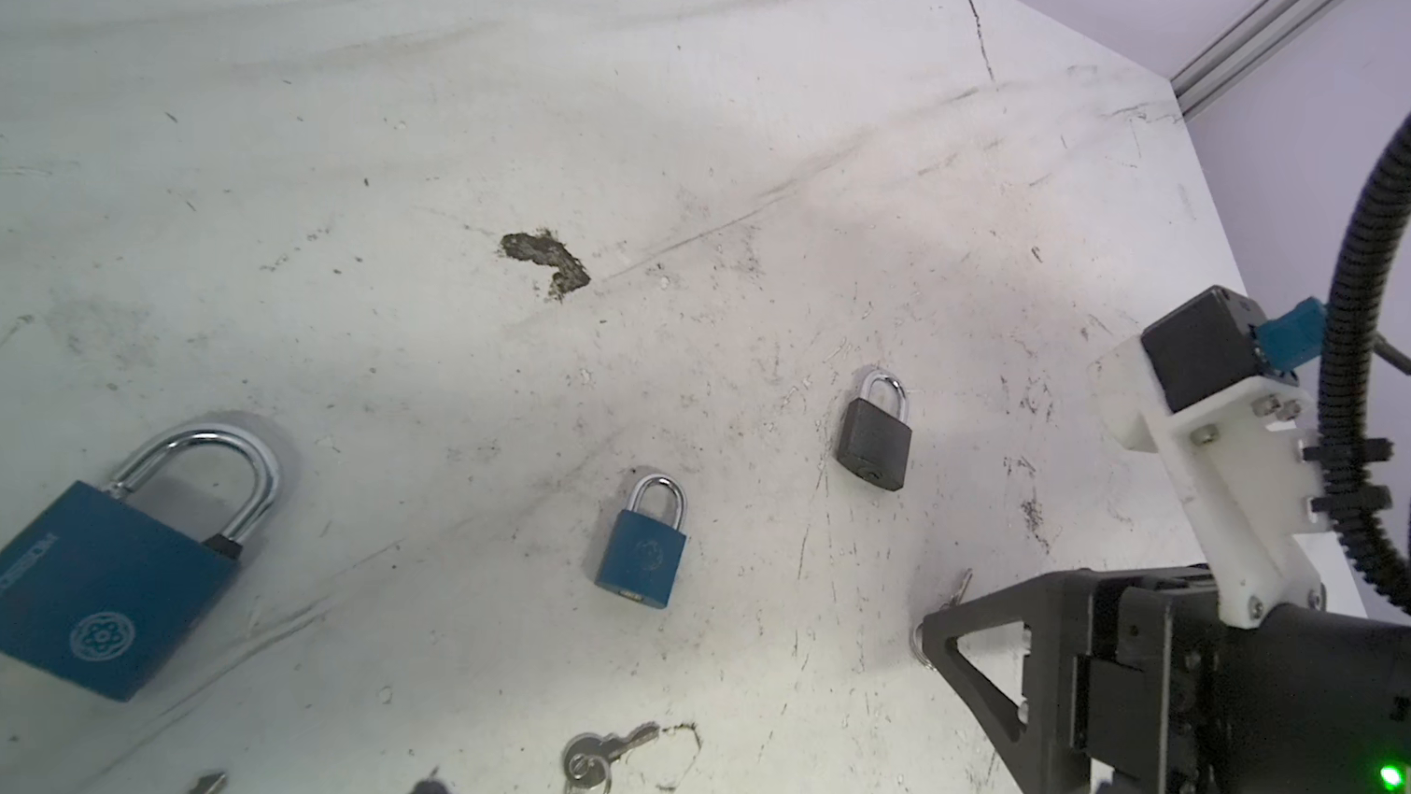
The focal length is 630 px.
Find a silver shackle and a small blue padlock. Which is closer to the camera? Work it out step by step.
Silver shackle: at (153, 455), depth ≈ 16.0 cm
Small blue padlock: at (639, 568), depth ≈ 20.8 cm
Compare the depths: 16.0 < 20.8
Closer: silver shackle
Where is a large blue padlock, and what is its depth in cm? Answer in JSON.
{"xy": [97, 591], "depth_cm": 14.3}
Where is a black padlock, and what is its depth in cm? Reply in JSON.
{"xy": [875, 432], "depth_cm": 27.5}
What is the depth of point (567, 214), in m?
0.245
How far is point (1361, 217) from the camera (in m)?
0.141
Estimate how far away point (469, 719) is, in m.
0.182
